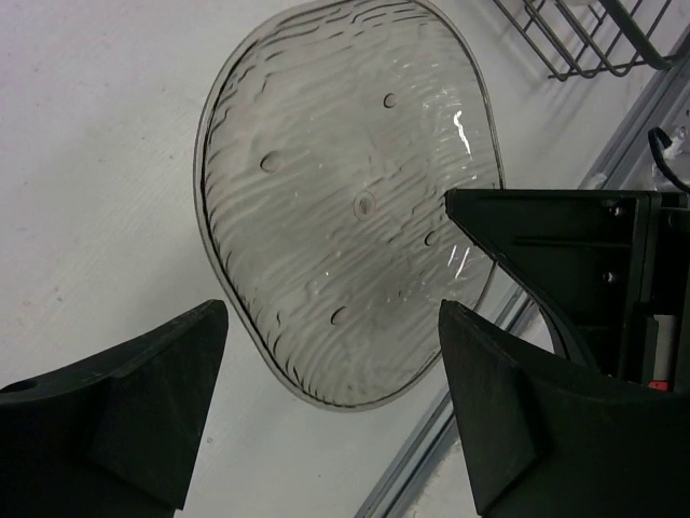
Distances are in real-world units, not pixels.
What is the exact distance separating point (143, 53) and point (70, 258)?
0.472ft

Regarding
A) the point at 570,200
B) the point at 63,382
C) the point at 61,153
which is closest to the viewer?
the point at 63,382

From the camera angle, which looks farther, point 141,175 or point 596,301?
point 141,175

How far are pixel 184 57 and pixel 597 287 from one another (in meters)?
0.290

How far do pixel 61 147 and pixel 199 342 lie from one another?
0.221m

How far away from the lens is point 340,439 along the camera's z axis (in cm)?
35.0

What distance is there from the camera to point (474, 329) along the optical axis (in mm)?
110

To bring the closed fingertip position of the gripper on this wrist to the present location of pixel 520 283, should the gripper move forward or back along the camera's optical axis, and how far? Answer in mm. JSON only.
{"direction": "forward", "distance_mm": 50}

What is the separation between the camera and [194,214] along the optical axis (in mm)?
296

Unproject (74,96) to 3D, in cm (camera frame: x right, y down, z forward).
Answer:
(-17.4, -10.7, 26.6)

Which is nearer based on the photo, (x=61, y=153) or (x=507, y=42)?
(x=61, y=153)

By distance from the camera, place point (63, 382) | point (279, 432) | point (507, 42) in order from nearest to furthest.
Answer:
point (63, 382), point (279, 432), point (507, 42)

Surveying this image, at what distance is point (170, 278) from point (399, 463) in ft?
0.821

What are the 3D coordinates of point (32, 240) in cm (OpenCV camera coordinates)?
(-19.9, -1.5, 26.3)

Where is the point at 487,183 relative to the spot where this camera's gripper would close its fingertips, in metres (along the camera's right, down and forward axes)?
(0.073, -0.055, 0.054)

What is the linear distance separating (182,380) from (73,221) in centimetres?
21.7

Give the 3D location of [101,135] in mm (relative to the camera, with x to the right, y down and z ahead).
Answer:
(-161, -84, 272)

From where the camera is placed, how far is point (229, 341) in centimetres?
31.1

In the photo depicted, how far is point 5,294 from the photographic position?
0.850ft

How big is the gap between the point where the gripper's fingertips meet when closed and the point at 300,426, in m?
0.220

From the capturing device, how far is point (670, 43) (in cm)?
45.9

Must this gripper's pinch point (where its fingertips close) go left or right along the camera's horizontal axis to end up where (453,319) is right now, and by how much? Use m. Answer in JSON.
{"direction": "right", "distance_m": 0.038}

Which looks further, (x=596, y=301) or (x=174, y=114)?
(x=174, y=114)

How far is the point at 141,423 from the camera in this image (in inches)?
3.50

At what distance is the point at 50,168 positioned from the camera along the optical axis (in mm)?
263

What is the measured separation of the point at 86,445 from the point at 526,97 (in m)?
0.432

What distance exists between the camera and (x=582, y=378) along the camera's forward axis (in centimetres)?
7.8
